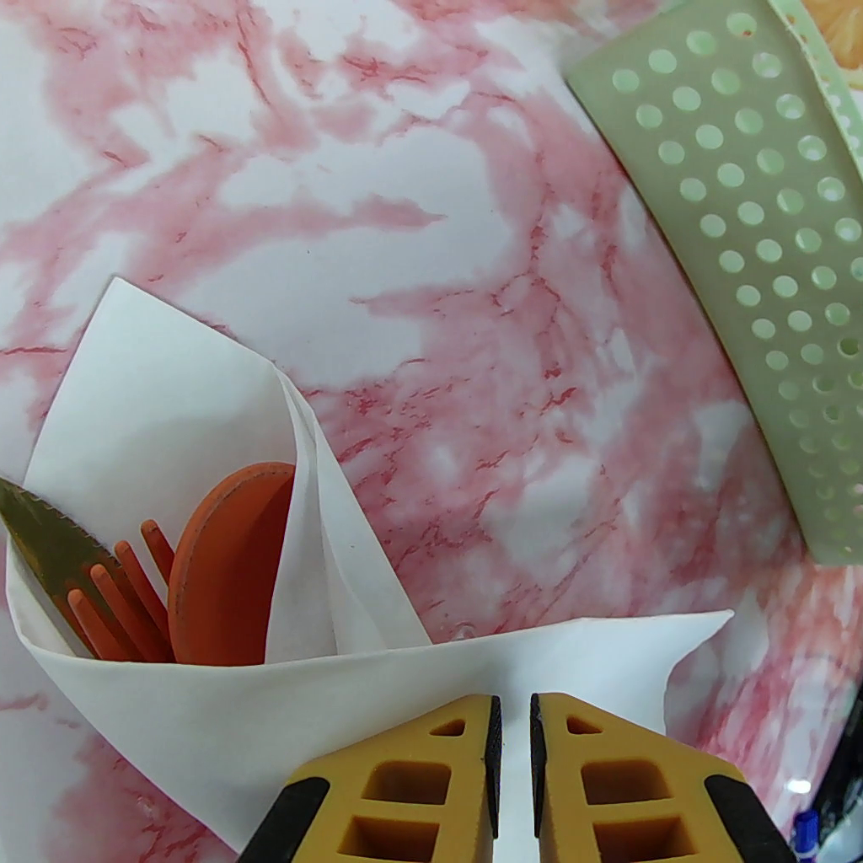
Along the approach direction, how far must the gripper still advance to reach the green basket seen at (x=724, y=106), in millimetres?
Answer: 113 mm
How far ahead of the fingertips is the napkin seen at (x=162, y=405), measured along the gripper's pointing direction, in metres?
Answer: 0.014 m
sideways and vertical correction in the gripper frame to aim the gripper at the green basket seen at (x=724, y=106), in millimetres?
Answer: right by 76 mm, then up by 107 mm
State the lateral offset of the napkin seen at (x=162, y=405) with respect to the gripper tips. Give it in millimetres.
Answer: left by 52 mm
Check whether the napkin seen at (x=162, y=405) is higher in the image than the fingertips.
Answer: yes
